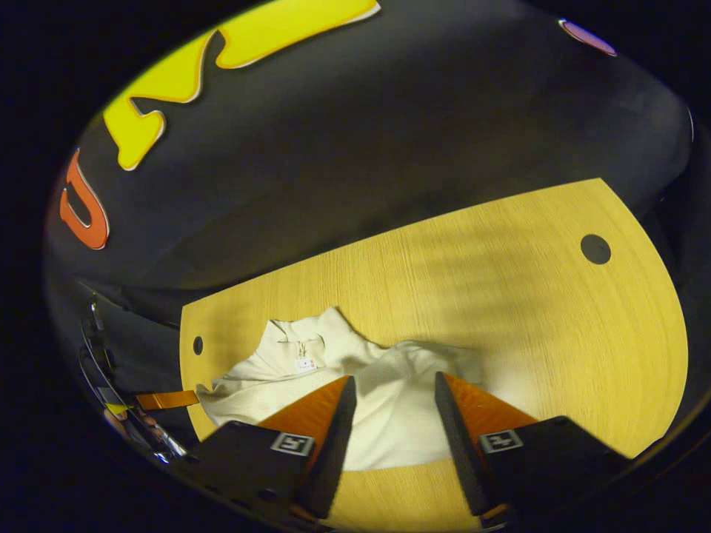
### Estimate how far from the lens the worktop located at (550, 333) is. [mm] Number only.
219

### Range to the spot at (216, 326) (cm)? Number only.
50.4

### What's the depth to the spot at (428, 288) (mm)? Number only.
329

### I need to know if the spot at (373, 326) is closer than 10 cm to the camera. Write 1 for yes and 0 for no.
0

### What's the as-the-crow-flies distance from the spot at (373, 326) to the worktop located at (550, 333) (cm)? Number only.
25.2

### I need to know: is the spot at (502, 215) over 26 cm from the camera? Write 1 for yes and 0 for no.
1

